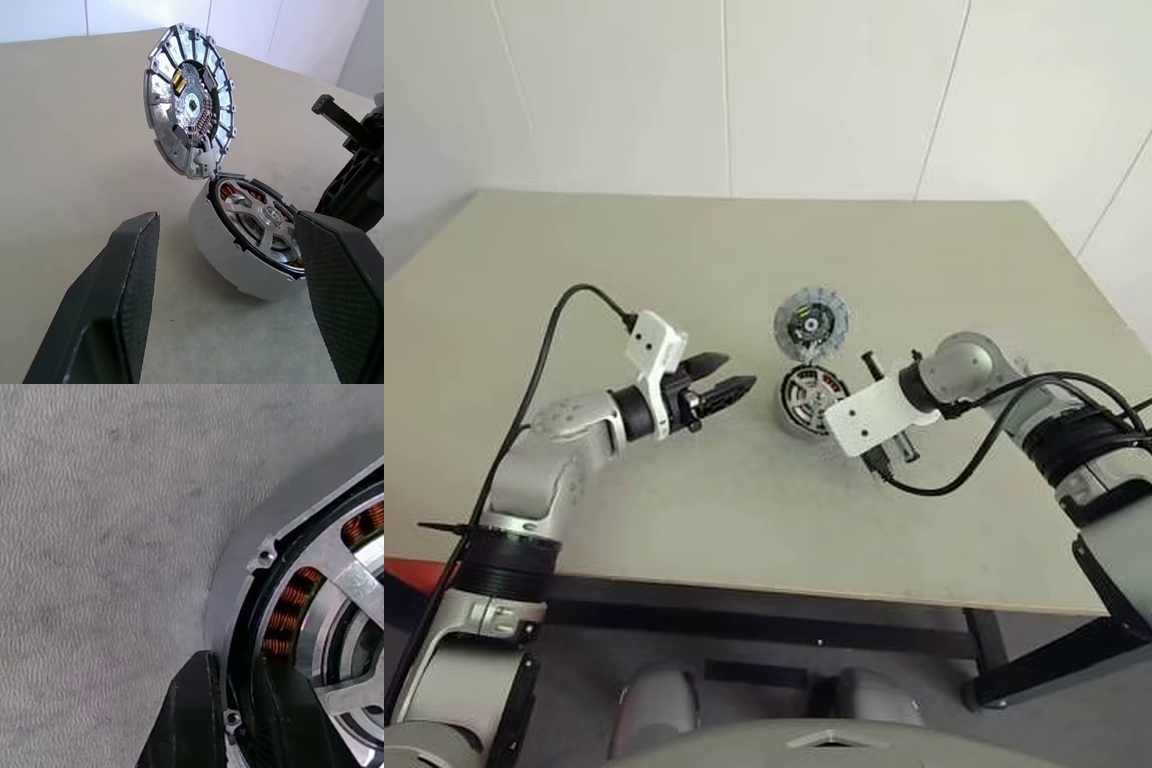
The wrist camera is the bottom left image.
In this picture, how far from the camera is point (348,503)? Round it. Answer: That's 4 in.
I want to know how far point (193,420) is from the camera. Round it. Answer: Around 5 in.
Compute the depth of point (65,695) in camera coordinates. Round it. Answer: The depth is 5 in.
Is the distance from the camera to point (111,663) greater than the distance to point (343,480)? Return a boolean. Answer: True
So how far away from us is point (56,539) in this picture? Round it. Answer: Maybe 4 in.
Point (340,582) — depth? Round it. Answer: Roughly 4 in from the viewpoint.
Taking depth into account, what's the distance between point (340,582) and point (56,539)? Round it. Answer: I get 2 in.
